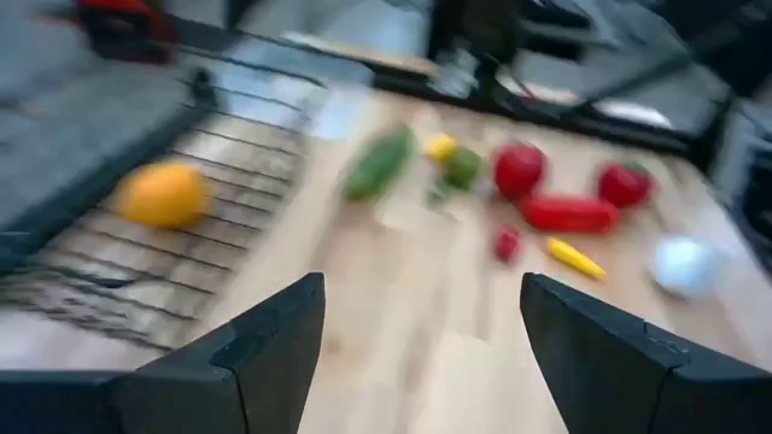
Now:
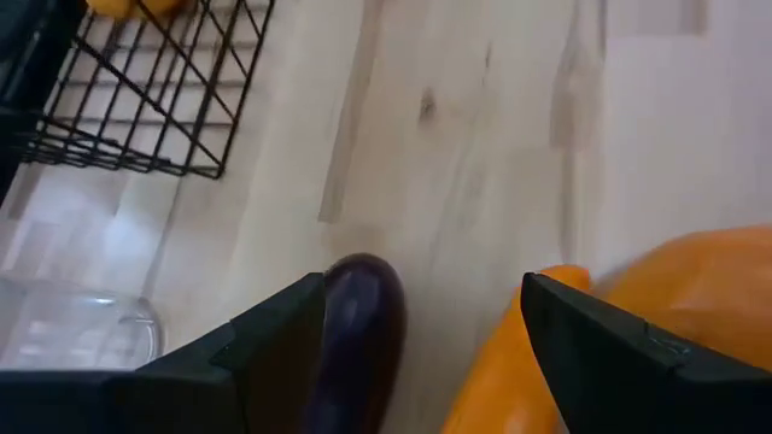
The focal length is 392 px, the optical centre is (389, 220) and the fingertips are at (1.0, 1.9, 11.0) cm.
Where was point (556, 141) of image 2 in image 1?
[402, 386]
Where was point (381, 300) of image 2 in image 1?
out of view
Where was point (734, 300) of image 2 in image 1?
out of view
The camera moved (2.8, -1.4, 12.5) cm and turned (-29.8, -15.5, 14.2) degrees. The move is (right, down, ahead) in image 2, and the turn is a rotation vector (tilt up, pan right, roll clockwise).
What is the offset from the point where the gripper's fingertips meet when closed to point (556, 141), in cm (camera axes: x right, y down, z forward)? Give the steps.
Match in image 1: (402, 386)
Lens distortion: small
Corrected for the turn = (402, 386) rotated by (29.8, 15.5, -14.2) degrees = (523, 155)
Shift in x = 523 - 556 = -33 px
Pixels from centre = 523 - 389 = 134 px
Depth = (focal length × move right - pixels from centre × move ahead) / shift = (392 × 2.8 - 134 × 12.5) / (-33) = (1097.6 - 1675) / (-33) = -577.4 / (-33) = 17.5 cm
Right of the camera = (x - centre x) × depth / focal length = (556 - 389) × 17.5 / 392 = 7.5 cm
Down from the camera = (y - centre y) × depth / focal length = (141 - 220) × 17.5 / 392 = -3.5 cm
From the fingertips = (right, down, depth) - fingertips = (7.5, -3.5, 17.5) - (1.0, 1.9, 11.0) = (6.5, -5.4, 6.5) cm
Would the fingertips close on that exact spot? no
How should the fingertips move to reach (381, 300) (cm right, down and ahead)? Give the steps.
Match in image 1: out of view, so can't triangulate
Depth by eye ≈ 15.2 cm
Right of the camera = (x - centre x) × depth / focal length = (381 - 389) × 15.2 / 392 = -0.3 cm
Down from the camera = (y - centre y) × depth / focal length = (300 - 220) × 15.2 / 392 = 3.1 cm
From the fingertips = (right, down, depth) - fingertips = (-0.3, 3.1, 15.2) - (1.0, 1.9, 11.0) = (-1.3, 1.2, 4.2) cm
Would the fingertips close on that exact spot? no
